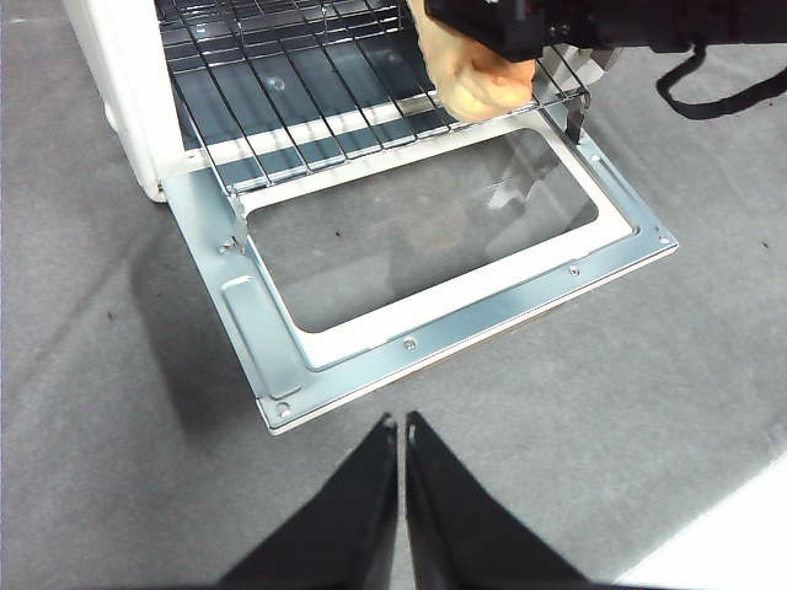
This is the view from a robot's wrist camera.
Determine if the end effector, advanced 0.34 metres along its pointing direction, would still be short of the bread at [474, 80].

No.

In this image, is the rack at [296, 86] less than 0.4 metres from the tips of the fingers?

Yes.

For the fingers to point straight at the bread at [474, 80], how much horizontal and vertical travel is needed?

0.035 metres right and 0.075 metres up.

